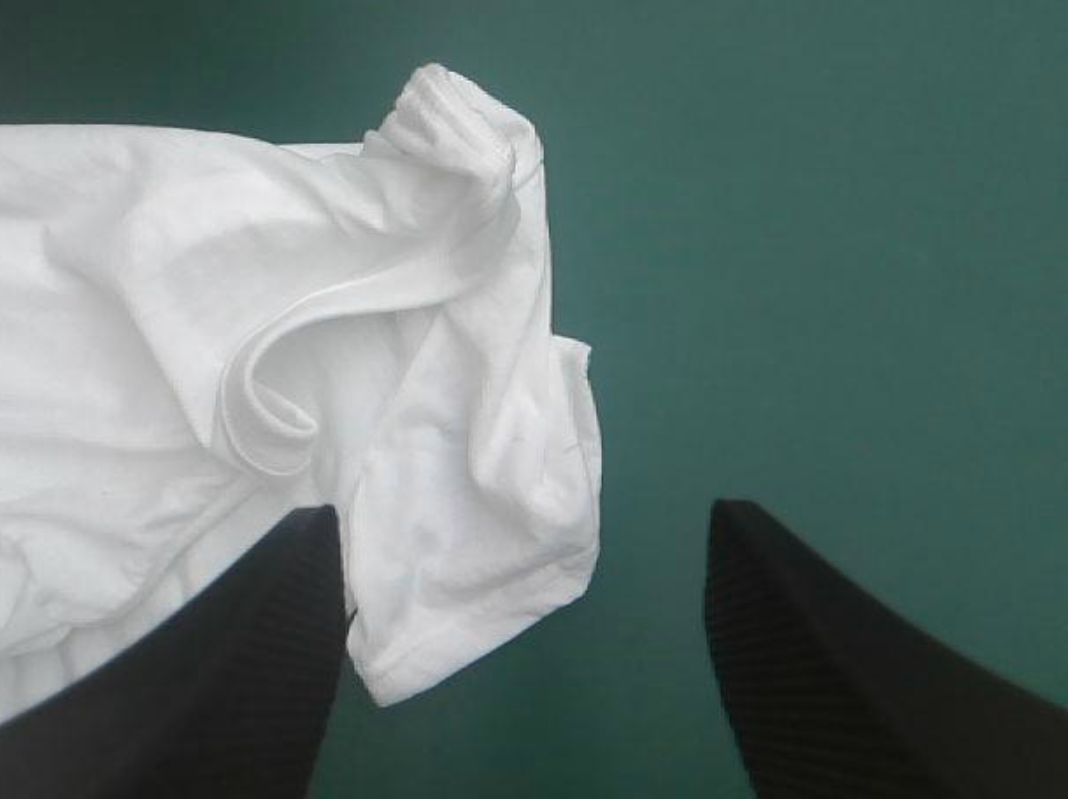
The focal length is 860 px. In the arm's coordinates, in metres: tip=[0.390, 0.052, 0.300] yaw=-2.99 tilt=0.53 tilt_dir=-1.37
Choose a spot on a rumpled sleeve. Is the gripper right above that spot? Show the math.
Rumpled sleeve: pixel (470, 484)
Spot straight below the gripper: (520, 516)
Error right in the image ≈ -0.019 m
Error up in the image ≈ 0.011 m
Image right, in the arm's axes = (cos(yaw), sin(yaw)) = (cos(-2.99), sin(-2.99)) = (-0.989, -0.151)
Image up, in the arm's axes = (-sin(yaw), cos(yaw)) = (0.151, -0.989)
Move = error right × image right + error up × image up = -0.019 × (-0.989, -0.151) + 0.011 × (0.151, -0.989) = (0.020, -0.008) m
Goal = tip + move = (0.390, 0.052) + (0.020, -0.008) = (0.410, 0.044) m
Length of the move = √(0.020² + (-0.008)²) = 0.022 m
Lined up (within 0.02 m)? 0.022 ≥ 0.02, so no
